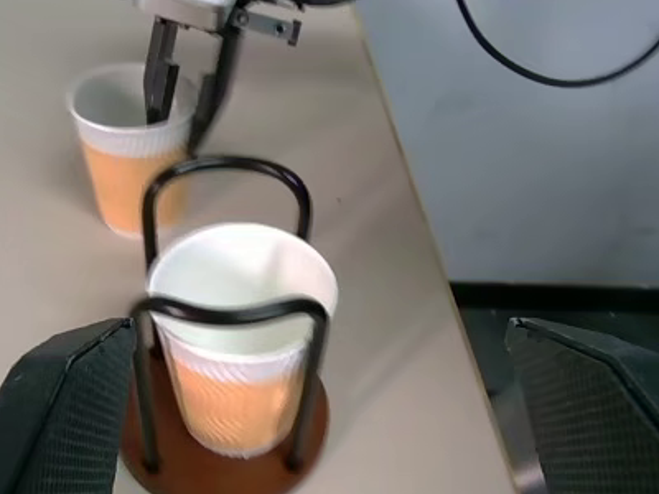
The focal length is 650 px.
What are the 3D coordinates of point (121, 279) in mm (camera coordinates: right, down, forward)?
(-118, 18, 357)

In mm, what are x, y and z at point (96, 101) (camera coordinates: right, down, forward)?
(-134, -84, 367)

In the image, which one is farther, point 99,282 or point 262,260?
point 99,282

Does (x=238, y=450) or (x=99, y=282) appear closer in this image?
(x=238, y=450)

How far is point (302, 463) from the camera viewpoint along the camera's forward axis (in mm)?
289

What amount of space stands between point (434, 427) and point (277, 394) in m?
0.102

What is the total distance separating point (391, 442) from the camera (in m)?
0.311

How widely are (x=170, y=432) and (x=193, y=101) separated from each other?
18.0cm

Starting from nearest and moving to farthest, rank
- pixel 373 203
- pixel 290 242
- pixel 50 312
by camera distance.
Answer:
pixel 290 242 < pixel 50 312 < pixel 373 203

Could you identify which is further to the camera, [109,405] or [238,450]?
[238,450]

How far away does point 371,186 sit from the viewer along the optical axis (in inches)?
17.57

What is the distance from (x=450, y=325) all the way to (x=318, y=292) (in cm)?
13.2

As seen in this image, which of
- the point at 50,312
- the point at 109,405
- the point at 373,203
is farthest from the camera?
the point at 373,203

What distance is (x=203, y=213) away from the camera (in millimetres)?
404

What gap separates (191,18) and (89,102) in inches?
4.58

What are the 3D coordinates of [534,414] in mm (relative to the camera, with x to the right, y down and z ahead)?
(31, 25, 101)

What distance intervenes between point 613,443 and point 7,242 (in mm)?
364

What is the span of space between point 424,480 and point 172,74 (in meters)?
0.241

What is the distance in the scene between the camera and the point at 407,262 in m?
0.400

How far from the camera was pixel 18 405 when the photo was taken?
0.214ft

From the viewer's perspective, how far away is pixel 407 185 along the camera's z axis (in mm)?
453

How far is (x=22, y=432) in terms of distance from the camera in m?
0.062

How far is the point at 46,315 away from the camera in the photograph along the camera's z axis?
332 millimetres
